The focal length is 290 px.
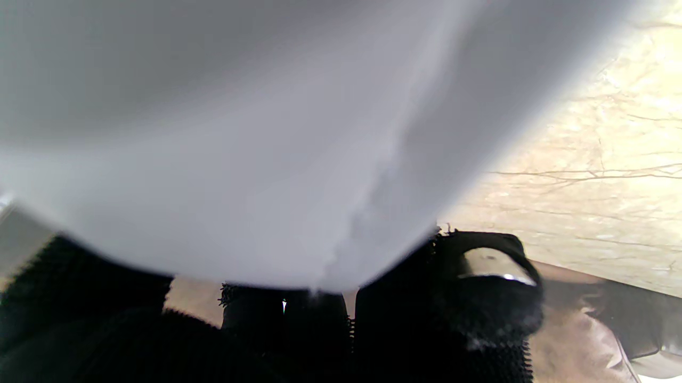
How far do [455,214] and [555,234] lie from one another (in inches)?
4.34

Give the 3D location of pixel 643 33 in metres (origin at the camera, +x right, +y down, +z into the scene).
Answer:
(0.136, -0.074, 0.124)

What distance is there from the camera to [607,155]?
19.6 cm

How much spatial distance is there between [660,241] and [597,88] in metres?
0.249

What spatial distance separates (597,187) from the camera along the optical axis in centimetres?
23.0

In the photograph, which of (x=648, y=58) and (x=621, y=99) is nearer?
(x=648, y=58)

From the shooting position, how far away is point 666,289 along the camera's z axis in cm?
39.3

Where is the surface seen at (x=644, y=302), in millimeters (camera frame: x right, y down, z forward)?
(442, 145, 404)

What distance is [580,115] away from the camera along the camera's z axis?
172mm

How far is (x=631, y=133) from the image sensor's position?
175 millimetres

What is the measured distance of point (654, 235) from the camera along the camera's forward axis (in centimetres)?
27.5

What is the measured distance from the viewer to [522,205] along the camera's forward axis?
11.20 inches

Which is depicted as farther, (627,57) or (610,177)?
(610,177)

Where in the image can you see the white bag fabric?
[240, 132]

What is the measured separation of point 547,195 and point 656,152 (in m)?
0.081

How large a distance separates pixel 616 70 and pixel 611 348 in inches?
16.42

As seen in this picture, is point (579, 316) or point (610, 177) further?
point (579, 316)

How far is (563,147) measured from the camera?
20.0cm
